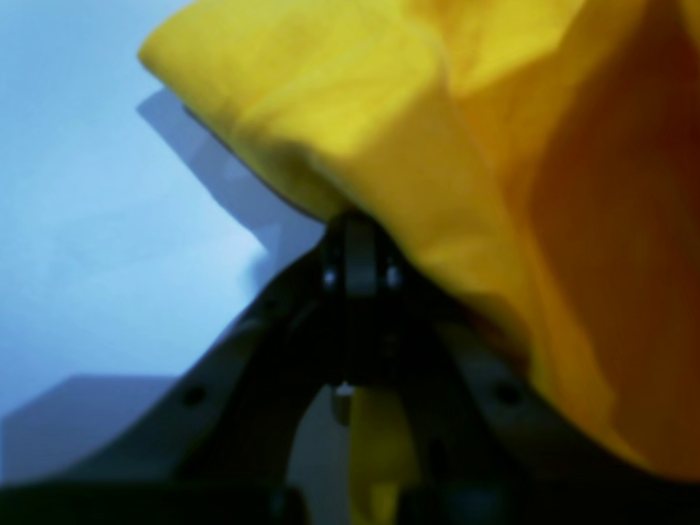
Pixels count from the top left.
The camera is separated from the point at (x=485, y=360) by 0.07 m.
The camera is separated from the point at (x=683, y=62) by 0.13 m.
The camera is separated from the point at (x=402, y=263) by 0.10 m.
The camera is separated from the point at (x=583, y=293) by 0.13 m.
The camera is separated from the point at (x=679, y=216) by 0.13 m.
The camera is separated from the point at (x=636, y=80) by 0.13 m.
